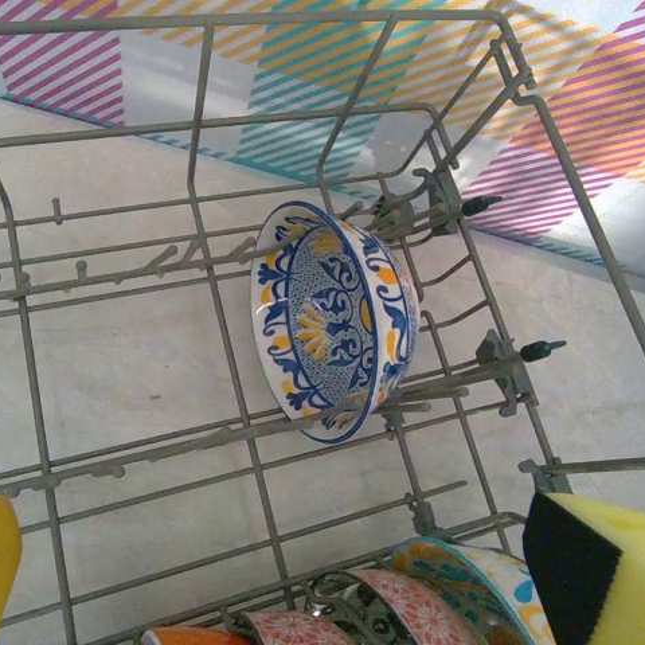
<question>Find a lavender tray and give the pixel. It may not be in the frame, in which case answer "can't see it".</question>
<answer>can't see it</answer>
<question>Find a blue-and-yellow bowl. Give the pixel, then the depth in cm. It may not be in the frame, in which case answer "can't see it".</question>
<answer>column 333, row 316, 31.3 cm</answer>
